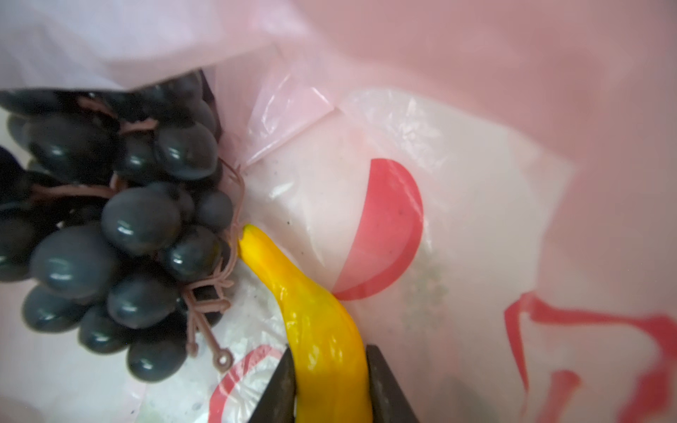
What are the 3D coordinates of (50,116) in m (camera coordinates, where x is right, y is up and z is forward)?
(-0.072, 0.026, 0.061)

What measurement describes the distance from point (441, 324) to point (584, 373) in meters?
0.06

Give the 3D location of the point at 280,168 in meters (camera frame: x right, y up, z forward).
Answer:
(-0.023, 0.023, 0.107)

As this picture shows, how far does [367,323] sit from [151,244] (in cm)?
8.3

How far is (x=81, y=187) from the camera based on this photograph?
68 mm

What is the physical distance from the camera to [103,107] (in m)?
0.07

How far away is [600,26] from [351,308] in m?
0.16

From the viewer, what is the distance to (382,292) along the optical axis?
4.01 inches

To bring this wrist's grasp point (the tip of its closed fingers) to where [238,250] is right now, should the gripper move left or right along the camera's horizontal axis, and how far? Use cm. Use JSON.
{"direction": "left", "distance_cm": 3.6}

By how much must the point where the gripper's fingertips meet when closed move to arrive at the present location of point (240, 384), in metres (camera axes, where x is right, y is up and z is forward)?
(-0.039, -0.016, 0.010)

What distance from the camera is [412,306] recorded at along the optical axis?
0.10 m

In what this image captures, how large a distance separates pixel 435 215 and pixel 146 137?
0.353ft

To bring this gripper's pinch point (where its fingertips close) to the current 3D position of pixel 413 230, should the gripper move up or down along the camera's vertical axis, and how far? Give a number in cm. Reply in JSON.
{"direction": "up", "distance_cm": 4.7}

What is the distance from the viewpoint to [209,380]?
106 millimetres

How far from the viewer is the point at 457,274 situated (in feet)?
0.33

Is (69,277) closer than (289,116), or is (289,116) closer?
(69,277)

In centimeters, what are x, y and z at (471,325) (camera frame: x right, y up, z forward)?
(5.8, -4.0, 9.8)

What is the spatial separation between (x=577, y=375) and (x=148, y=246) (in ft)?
0.53

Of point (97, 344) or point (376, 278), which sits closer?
point (97, 344)

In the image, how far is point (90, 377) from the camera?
0.11 metres

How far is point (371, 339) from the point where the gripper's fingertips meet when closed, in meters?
0.02

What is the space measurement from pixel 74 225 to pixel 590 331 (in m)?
0.19

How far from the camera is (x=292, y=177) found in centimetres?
10.7

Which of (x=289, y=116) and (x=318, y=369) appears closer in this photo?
(x=318, y=369)

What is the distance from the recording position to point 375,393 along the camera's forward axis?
69 mm
